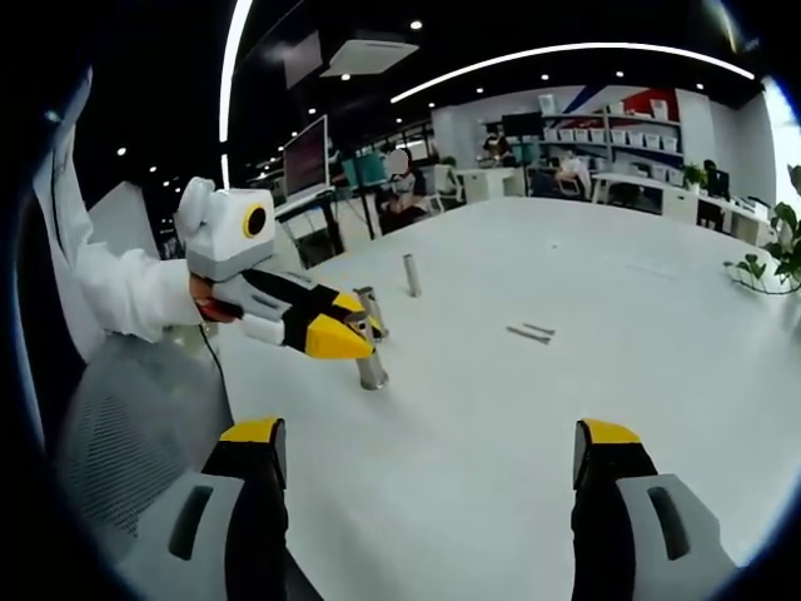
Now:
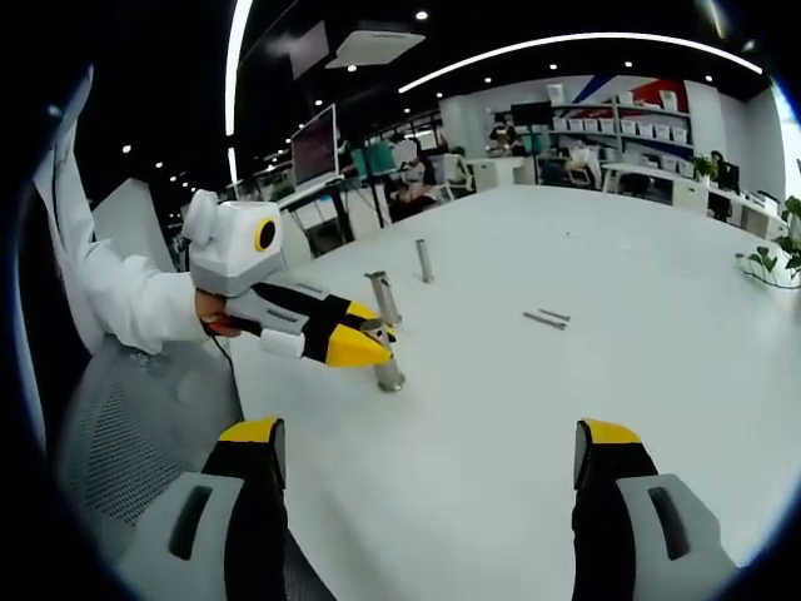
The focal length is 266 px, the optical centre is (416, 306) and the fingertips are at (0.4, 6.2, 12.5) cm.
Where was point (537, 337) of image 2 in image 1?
[522, 348]
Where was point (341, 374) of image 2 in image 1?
[326, 372]
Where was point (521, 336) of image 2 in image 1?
[506, 347]
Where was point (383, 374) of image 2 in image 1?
[367, 372]
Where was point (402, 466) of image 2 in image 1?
[389, 465]
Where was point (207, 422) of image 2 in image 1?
[198, 429]
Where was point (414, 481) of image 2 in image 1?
[401, 480]
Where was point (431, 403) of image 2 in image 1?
[418, 407]
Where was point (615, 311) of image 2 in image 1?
[601, 322]
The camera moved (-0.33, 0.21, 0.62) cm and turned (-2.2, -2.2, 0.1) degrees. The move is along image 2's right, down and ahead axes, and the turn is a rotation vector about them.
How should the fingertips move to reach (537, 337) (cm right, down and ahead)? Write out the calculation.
Match in image 1: (522, 348)
Lens distortion: small
With the camera's turn undone = (522, 348) rotated by (2.2, 2.2, -0.1) degrees = (533, 338)
Disparity in x = 533 - 537 = -4 px, too small to triangulate
Depth by eye ≈ 24.3 cm
Right of the camera ≈ 12.0 cm
Down from the camera ≈ 3.1 cm
From the fingertips = (right, down, depth) - fingertips = (12.0, 3.1, 24.3) - (0.4, 6.2, 12.5) = (11.6, -3.1, 11.8) cm
Between the fingers? no
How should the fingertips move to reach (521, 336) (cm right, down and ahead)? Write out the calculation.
Match in image 1: (506, 347)
Lens distortion: small
With the camera's turn undone = (506, 347) rotated by (2.2, 2.2, -0.1) degrees = (517, 337)
Disparity in x = 517 - 521 = -4 px, too small to triangulate
Depth by eye ≈ 25.1 cm
Right of the camera ≈ 10.5 cm
Down from the camera ≈ 3.0 cm
From the fingertips = (right, down, depth) - fingertips = (10.5, 3.0, 25.1) - (0.4, 6.2, 12.5) = (10.1, -3.2, 12.6) cm
Between the fingers? no
